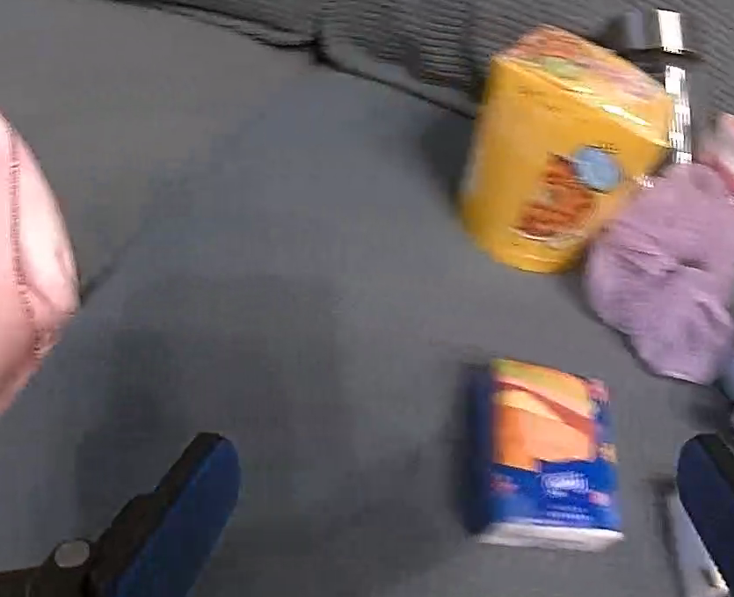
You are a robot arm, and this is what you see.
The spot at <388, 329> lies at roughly 24.9 centimeters from the camera.
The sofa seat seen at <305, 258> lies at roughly 26.8 centimeters from the camera.
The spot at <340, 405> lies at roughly 21.7 centimeters from the camera.
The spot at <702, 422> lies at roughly 24.7 centimeters from the camera.
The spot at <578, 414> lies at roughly 20.2 centimeters from the camera.
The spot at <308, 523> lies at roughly 18.3 centimeters from the camera.
